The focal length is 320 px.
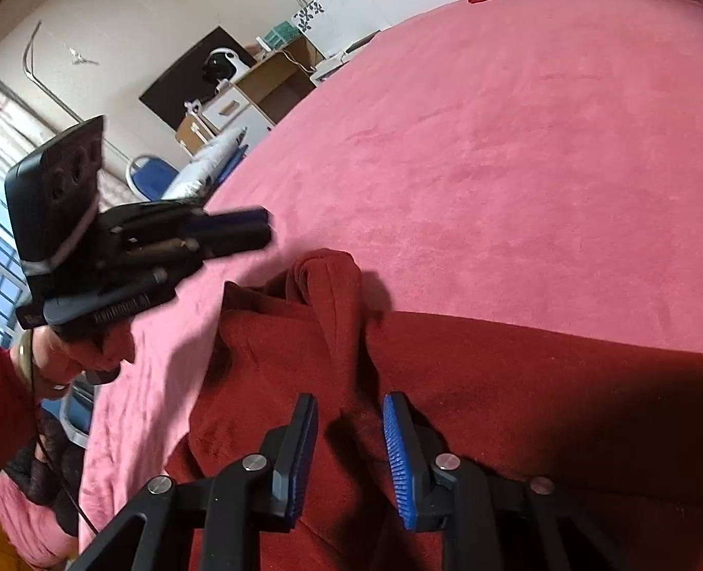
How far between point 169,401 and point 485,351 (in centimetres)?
27.6

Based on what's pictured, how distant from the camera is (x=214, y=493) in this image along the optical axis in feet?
0.187

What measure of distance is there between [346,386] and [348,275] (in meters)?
0.054

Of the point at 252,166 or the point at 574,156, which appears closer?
the point at 574,156

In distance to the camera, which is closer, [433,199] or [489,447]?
[489,447]

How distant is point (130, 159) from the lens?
146.9cm

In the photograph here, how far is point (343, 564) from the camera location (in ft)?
0.274

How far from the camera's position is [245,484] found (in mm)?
62

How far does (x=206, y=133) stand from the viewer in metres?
1.426

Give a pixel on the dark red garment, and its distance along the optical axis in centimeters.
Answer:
[537, 395], 8.3 centimeters

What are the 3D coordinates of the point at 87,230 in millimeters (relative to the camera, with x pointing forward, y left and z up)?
(131, 151, 36)

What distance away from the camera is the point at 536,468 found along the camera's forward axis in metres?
0.071

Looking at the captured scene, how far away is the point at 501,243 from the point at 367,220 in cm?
9.5

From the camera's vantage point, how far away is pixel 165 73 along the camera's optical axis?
4.551ft

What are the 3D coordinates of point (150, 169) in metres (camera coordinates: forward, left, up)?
(1.194, 0.945, 0.570)

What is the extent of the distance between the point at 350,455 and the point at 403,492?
0.051m

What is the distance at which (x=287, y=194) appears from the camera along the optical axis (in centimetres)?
33.1

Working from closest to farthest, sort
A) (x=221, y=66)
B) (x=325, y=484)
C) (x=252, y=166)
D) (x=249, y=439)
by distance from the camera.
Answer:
1. (x=325, y=484)
2. (x=249, y=439)
3. (x=252, y=166)
4. (x=221, y=66)
